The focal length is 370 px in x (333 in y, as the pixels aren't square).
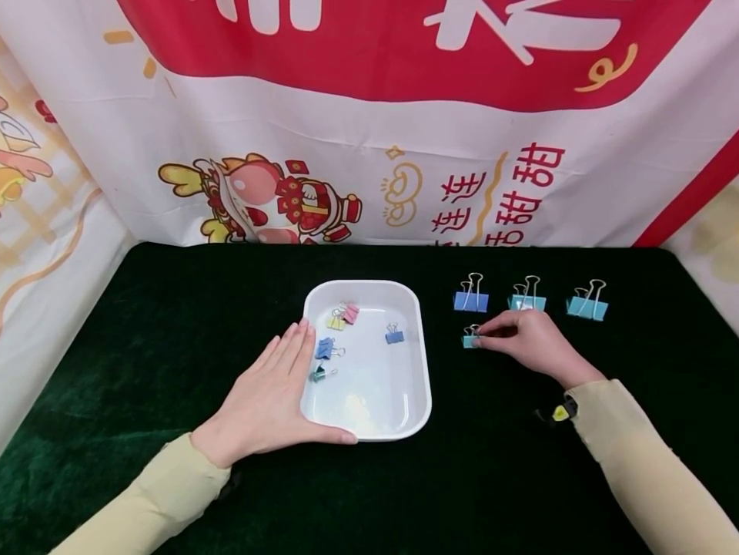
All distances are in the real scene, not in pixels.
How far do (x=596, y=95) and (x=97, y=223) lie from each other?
30.34 inches

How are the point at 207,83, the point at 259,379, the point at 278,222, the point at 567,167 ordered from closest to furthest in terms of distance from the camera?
the point at 259,379 < the point at 207,83 < the point at 567,167 < the point at 278,222

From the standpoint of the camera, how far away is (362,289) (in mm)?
600

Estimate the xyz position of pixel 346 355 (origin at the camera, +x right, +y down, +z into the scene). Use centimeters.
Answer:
(-3.5, 12.8, 54.7)

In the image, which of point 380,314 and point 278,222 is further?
point 278,222

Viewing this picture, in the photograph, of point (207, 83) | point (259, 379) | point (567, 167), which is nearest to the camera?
point (259, 379)

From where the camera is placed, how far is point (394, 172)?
0.57 metres

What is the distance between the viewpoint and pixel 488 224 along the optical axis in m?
0.67

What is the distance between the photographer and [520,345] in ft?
1.61

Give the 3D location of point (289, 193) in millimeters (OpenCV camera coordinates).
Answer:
(-140, -160, 632)

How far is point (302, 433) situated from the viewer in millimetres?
384

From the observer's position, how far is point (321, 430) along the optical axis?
0.39 metres

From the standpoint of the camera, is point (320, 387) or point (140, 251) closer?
point (320, 387)

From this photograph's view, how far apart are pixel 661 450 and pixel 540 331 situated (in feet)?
0.55

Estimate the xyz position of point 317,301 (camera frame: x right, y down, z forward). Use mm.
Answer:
(-80, 40, 558)

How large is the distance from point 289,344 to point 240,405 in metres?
0.10

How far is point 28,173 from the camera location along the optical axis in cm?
46.4

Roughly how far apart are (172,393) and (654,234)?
2.829ft

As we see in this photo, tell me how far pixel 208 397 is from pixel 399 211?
436mm

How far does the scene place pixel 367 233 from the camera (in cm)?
68.6

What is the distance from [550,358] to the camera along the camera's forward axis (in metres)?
0.46

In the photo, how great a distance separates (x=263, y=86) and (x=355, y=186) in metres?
0.20

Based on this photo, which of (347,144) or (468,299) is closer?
(347,144)
